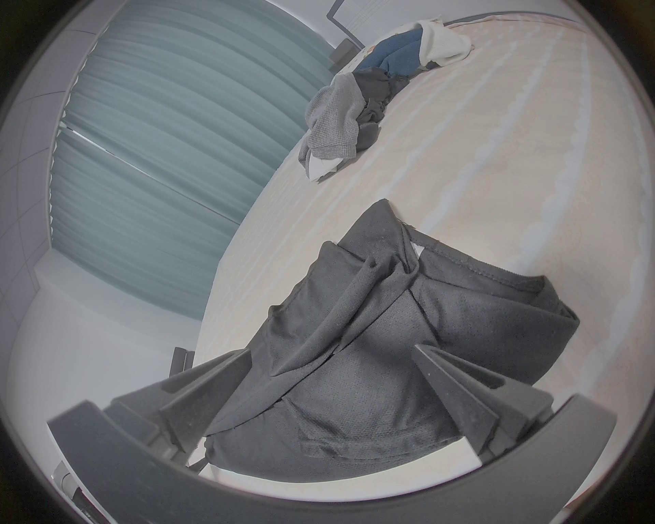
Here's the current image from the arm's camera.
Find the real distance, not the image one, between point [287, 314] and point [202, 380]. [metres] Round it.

0.16 m

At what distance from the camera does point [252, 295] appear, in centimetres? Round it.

39 cm

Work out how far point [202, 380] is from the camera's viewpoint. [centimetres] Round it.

5 cm

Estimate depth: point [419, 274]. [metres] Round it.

0.12 m

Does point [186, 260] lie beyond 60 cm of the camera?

Yes

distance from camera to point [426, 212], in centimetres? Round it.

14 cm

